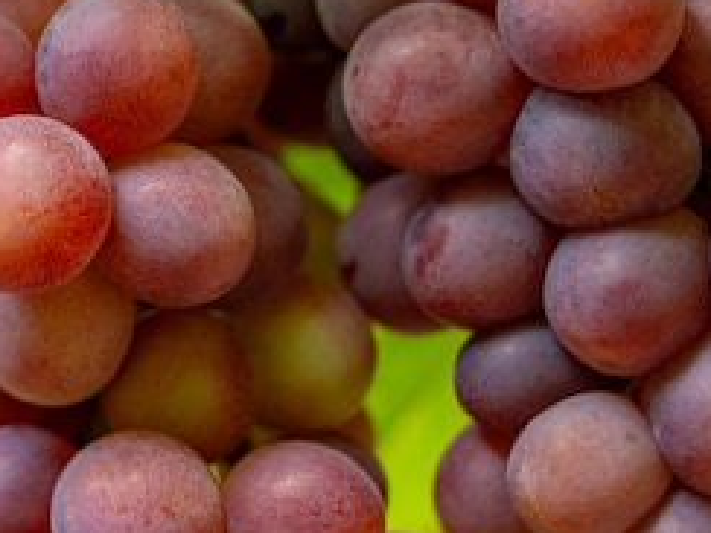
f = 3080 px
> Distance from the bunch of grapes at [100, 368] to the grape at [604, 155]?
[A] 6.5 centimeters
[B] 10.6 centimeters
[A] 6.5 centimeters
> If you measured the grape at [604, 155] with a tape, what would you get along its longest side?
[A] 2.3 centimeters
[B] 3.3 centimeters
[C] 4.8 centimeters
[A] 2.3 centimeters
